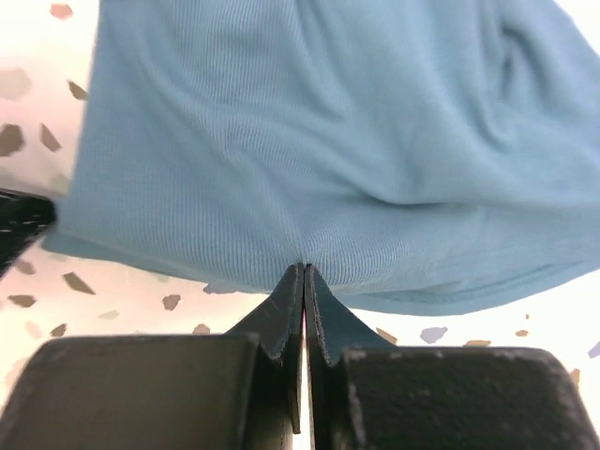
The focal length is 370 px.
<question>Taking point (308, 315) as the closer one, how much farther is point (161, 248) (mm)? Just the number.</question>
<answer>70</answer>
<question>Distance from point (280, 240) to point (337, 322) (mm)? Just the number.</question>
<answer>83</answer>
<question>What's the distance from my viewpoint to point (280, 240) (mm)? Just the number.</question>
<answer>166</answer>
